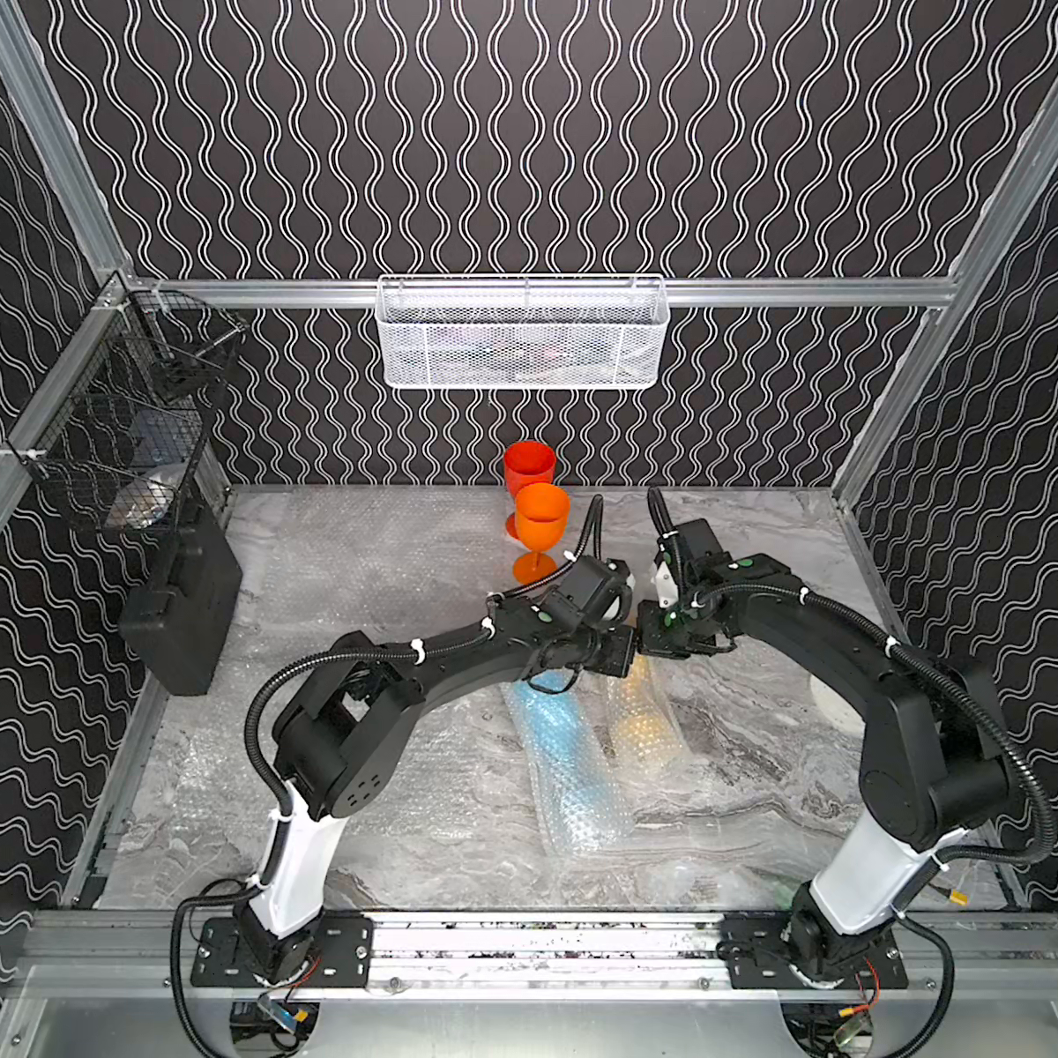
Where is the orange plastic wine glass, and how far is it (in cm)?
(542, 509), 102.7 cm
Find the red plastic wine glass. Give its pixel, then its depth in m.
(527, 462), 1.074 m
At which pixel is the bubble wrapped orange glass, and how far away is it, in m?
(465, 793), 0.878 m
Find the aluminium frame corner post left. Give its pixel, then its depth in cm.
(84, 196), 83.0 cm
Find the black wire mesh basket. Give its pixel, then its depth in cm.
(121, 443), 95.5 cm
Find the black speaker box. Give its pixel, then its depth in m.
(178, 623), 0.830 m
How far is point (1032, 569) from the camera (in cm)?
80.5
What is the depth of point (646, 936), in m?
0.777
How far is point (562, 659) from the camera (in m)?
0.718
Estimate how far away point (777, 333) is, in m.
1.029
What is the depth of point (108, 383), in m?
0.939
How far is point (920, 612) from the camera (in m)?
1.046
